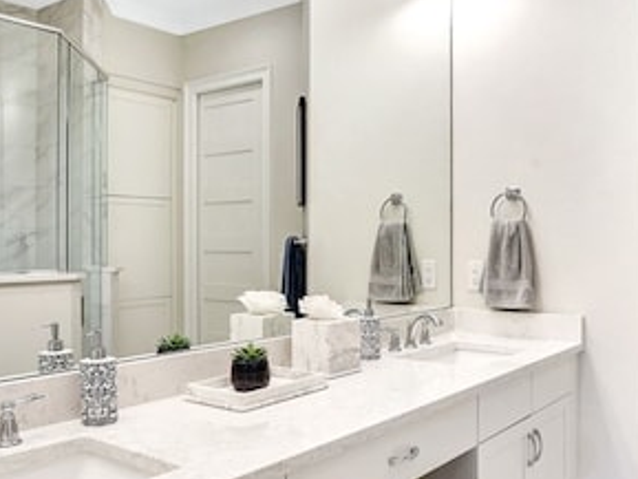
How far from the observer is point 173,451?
1.26m

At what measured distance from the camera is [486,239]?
102 inches

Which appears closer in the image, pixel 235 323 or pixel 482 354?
pixel 235 323

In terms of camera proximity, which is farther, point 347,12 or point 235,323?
point 347,12

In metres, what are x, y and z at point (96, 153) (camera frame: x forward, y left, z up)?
(1.59, 0.48, 0.19)

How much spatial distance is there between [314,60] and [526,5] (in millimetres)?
895

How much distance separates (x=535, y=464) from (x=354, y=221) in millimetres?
960

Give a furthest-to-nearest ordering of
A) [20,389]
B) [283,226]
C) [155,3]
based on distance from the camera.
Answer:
[283,226], [155,3], [20,389]

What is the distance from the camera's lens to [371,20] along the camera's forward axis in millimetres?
2413

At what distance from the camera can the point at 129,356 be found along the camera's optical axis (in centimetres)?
165

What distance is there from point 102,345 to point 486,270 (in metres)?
1.44

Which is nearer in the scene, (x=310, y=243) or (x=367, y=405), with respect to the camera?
(x=367, y=405)

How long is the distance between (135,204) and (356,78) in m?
0.99

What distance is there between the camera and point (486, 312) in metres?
2.56

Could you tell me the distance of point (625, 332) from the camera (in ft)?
7.30

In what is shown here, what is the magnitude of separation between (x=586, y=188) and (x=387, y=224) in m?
0.71

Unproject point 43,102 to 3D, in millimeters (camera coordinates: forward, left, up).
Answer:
(1471, 546, 276)

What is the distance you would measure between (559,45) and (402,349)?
1.21 metres

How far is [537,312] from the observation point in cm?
243

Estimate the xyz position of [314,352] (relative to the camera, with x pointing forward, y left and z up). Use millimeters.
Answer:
(1913, 5, -308)

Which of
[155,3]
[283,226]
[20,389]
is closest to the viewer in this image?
[20,389]

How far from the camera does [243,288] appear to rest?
1925mm

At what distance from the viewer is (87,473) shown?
133 cm
